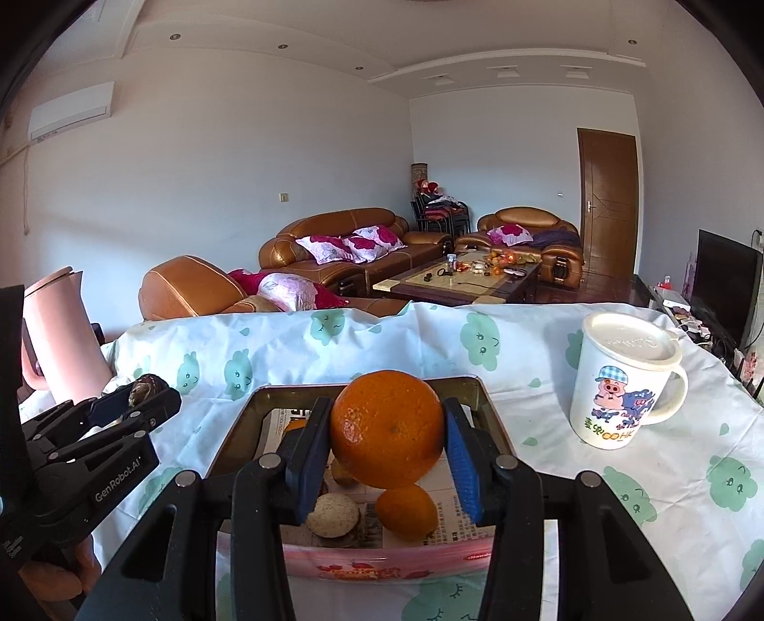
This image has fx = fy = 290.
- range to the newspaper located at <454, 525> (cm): 16
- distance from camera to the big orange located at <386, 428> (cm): 10
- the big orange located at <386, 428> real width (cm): 4
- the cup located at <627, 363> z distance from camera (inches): 6
